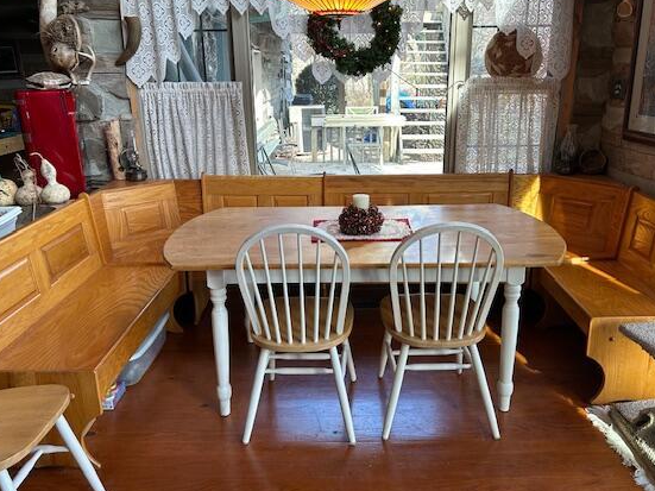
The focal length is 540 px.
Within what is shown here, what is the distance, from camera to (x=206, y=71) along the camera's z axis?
131 inches

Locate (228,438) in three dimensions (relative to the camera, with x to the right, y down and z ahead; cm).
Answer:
(-40, 77, 219)

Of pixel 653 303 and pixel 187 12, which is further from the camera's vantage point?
pixel 187 12

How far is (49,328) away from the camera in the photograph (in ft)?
7.28

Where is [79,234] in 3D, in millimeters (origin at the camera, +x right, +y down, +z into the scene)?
(-1244, -55, 2725)

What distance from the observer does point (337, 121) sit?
11.4ft

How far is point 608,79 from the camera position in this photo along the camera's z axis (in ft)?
10.4

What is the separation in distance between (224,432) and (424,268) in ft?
3.48

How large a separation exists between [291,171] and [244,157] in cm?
37

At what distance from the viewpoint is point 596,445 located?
208 centimetres

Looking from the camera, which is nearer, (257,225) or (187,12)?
(257,225)

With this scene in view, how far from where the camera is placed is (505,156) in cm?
335

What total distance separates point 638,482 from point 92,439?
6.80ft

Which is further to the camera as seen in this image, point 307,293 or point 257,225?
point 307,293

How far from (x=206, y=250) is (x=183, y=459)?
804 mm

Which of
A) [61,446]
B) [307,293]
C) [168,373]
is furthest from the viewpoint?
[307,293]

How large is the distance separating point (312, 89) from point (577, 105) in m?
1.66

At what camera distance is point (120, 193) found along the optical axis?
3.08m

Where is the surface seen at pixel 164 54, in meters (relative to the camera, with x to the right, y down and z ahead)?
(-0.95, -1.12, 3.14)

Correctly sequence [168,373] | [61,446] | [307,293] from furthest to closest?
1. [307,293]
2. [168,373]
3. [61,446]

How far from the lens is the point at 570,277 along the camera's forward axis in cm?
267

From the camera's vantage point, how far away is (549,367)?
8.69 feet

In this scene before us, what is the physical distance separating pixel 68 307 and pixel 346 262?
4.43 feet
